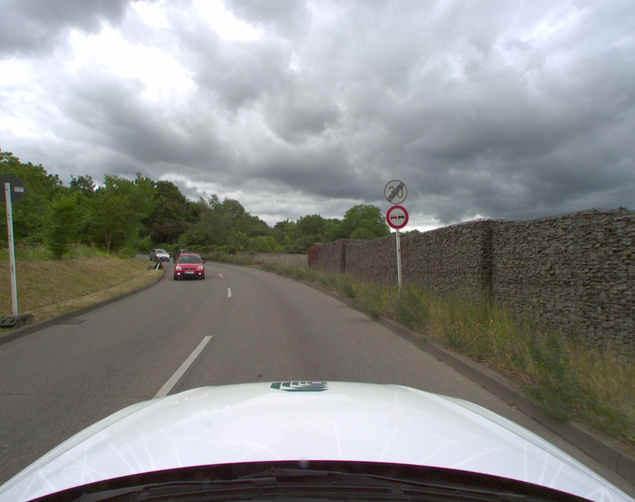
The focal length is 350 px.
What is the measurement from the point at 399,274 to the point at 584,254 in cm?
582

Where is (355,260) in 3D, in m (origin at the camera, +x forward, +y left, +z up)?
(15.30, -1.57, -0.39)

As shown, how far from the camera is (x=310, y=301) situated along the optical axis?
1068 centimetres

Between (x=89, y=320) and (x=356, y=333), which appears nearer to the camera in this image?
(x=356, y=333)

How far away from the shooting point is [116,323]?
7.65 m

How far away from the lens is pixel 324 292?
12.9 m

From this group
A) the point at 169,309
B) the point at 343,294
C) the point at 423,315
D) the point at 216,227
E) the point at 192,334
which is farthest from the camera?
the point at 216,227

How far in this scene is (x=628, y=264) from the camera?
417 centimetres

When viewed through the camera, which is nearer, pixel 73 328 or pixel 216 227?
pixel 73 328

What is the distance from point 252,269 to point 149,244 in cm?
4230

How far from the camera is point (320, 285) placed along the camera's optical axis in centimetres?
1447

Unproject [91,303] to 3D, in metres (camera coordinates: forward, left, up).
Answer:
(9.61, 6.61, -1.50)

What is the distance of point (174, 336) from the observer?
21.0ft

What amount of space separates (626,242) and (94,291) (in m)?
14.9

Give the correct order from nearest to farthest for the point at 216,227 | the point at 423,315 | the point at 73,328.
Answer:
the point at 423,315
the point at 73,328
the point at 216,227

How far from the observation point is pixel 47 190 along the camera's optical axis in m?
47.9

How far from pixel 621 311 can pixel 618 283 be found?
0.31 meters

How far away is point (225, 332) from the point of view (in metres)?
6.79

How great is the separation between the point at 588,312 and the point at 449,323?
1.67m

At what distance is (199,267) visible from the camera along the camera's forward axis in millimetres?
20026

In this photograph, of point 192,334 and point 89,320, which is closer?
point 192,334

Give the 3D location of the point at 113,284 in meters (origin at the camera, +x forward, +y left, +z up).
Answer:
(14.80, 9.15, -1.47)

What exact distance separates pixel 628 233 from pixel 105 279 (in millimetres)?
17076
